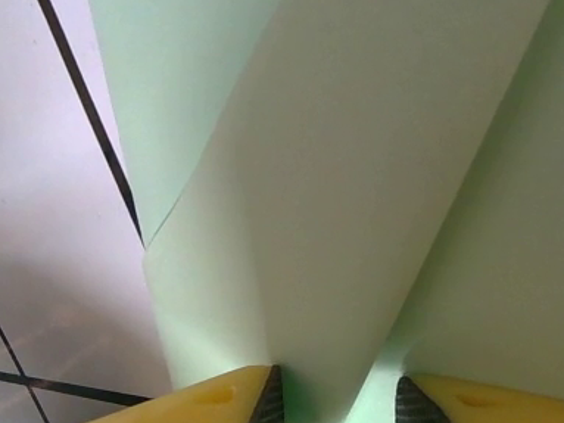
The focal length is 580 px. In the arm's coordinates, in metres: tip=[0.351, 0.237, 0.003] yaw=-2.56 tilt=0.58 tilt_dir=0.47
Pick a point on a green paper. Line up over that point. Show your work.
Green paper: at (183, 15)
Where the gripper would land: (354, 392)
Offset right in the image ≈ -0.024 m
Offset up in the image ≈ 0.058 m
Image right, in the arm's axes = (cos(yaw), sin(yaw)) = (cos(-2.56), sin(-2.56)) = (-0.836, -0.549)
Image up, in the arm's axes = (-sin(yaw), cos(yaw)) = (0.549, -0.836)
Move = offset right × image right + offset up × image up = -0.024 × (-0.836, -0.549) + 0.058 × (0.549, -0.836) = (0.052, -0.035) m
Target = tip + move = (0.351, 0.237) + (0.052, -0.035) = (0.403, 0.202) m
Distance to move = √(0.052² + (-0.035)²) = 0.063 m
Lined up to begin with (within 0.02 m)? 0.063 ≥ 0.02, so no
